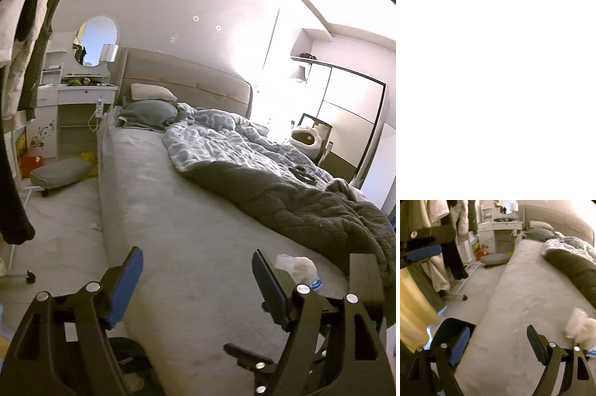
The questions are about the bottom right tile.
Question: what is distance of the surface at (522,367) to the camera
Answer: 12.4 cm.

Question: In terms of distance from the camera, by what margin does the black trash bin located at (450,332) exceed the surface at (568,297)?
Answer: 12.2 cm.

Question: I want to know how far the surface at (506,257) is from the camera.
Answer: 133.0 cm.

